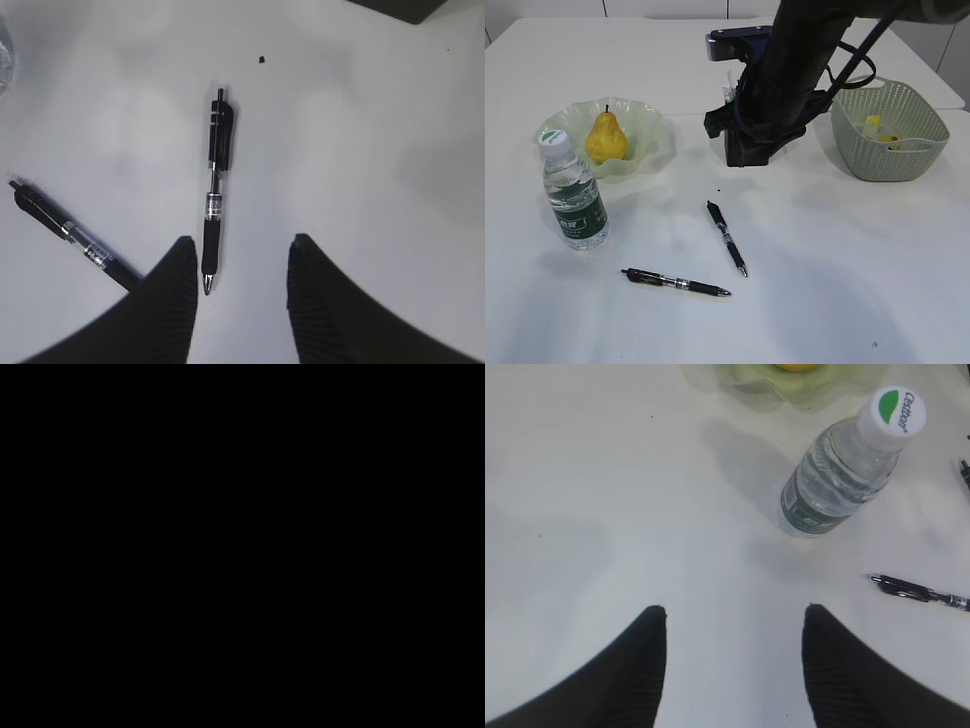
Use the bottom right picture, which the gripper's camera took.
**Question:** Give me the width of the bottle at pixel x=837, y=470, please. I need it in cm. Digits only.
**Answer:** 5.5

